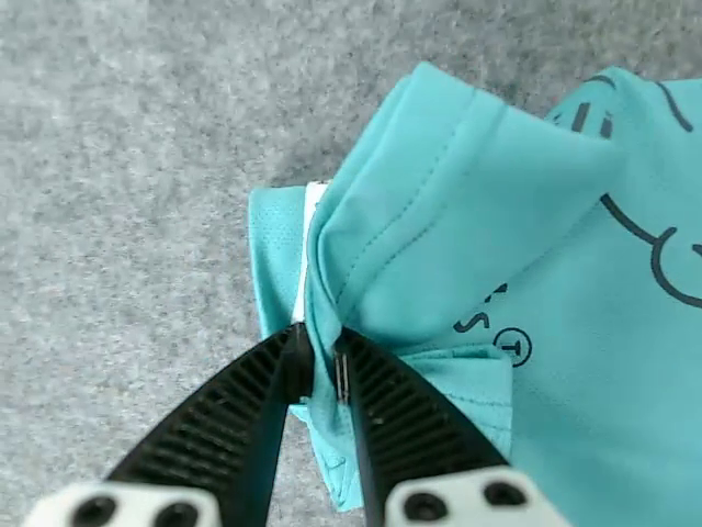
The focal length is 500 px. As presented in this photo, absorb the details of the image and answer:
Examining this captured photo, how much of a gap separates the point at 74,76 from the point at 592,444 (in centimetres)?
20.6

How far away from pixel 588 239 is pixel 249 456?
0.377 feet

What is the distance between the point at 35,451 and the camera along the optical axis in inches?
8.52

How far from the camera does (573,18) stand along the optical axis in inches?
6.14

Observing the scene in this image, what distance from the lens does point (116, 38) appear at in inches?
6.34

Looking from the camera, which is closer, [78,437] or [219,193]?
[219,193]

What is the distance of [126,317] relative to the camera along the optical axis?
19.3cm

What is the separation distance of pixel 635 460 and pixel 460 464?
11.2 cm

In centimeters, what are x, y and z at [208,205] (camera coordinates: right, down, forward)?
(-4.6, -1.9, 17.7)

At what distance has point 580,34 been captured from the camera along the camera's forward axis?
15.7 centimetres

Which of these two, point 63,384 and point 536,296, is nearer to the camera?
point 536,296

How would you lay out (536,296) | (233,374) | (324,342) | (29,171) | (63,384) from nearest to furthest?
(233,374) < (324,342) < (536,296) < (29,171) < (63,384)

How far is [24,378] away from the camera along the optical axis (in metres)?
0.204

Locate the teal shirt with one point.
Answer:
[471,219]

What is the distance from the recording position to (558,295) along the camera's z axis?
151 millimetres

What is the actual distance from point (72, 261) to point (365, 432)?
0.143m

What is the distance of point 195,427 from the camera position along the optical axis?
9.2 centimetres

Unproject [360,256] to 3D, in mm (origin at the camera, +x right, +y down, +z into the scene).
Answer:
(6, 0, 132)
